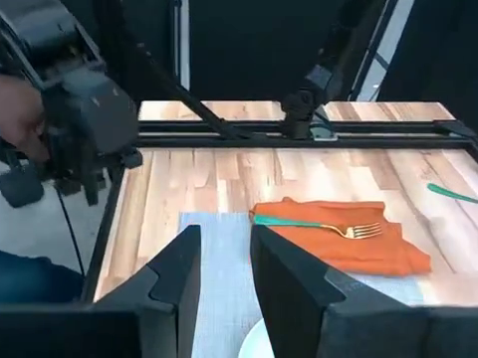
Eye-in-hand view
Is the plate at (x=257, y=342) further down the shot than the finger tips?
Yes

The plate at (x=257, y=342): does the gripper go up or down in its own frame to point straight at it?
Down

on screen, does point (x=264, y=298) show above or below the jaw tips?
Below

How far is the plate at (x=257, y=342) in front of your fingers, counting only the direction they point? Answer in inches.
Around 8.4 in

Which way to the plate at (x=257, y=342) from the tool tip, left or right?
Right

